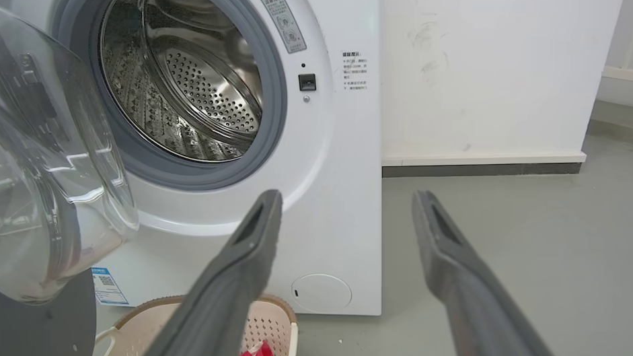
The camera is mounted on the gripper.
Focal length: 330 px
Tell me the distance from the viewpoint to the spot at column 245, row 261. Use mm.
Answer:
It's 87 millimetres away.
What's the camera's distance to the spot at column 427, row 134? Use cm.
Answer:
105.6 centimetres from the camera.
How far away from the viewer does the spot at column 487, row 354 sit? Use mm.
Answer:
I'd say 64 millimetres.
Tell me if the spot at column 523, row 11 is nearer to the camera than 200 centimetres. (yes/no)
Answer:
Yes
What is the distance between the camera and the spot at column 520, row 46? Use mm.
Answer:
The depth is 886 millimetres.
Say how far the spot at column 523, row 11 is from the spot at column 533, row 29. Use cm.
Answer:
About 5.8 centimetres, straight-line.
